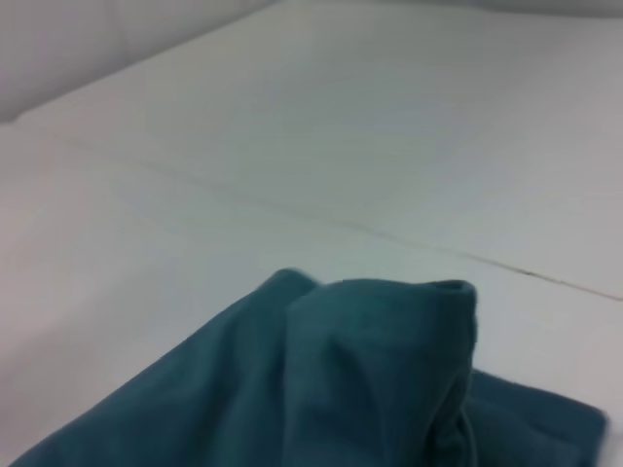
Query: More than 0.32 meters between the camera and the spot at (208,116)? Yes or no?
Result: Yes
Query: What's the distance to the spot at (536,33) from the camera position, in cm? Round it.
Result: 81 centimeters
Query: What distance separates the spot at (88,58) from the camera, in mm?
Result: 898 millimeters
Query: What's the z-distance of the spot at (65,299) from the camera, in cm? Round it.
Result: 45 centimeters
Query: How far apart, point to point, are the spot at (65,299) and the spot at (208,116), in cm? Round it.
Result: 34 centimeters
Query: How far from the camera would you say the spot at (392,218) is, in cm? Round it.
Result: 48 centimeters
